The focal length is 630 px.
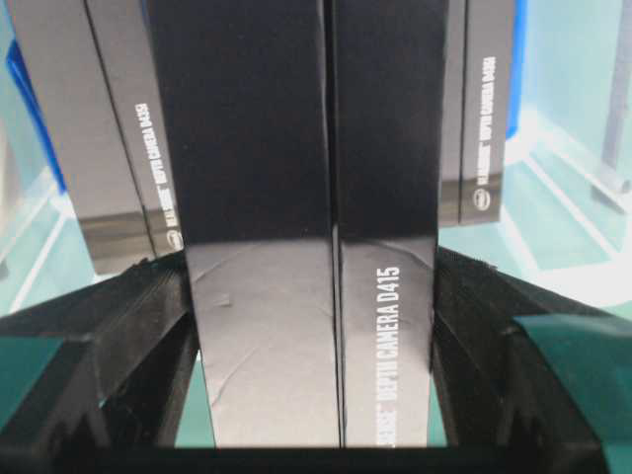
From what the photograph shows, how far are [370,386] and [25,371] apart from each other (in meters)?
0.078

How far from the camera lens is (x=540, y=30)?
1.166ft

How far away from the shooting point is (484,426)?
12.2 cm

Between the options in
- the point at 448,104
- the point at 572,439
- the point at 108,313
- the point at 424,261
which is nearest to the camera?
the point at 572,439

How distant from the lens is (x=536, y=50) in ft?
1.181

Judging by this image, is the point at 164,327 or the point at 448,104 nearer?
the point at 164,327

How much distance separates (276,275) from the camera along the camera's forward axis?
131 mm

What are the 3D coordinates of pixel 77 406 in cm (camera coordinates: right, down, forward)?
(-3.4, 2.6, 9.3)

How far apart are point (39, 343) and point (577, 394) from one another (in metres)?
0.079

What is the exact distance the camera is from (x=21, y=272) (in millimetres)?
319

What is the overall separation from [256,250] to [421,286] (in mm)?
36

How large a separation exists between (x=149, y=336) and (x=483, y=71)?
0.697 feet

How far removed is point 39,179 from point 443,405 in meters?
0.289

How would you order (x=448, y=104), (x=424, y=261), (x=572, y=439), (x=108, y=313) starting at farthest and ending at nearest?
(x=448, y=104) > (x=424, y=261) > (x=108, y=313) > (x=572, y=439)

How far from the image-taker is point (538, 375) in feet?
0.294

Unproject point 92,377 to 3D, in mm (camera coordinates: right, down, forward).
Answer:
(-33, 22, 97)

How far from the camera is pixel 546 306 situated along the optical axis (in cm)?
10.7

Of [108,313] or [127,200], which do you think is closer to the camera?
[108,313]

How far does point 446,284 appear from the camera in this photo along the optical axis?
0.131m

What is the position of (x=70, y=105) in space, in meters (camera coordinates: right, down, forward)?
(-0.102, -0.055, 0.272)

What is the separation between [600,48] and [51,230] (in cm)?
31.7

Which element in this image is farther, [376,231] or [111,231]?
[111,231]

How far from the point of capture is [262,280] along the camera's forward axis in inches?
5.16
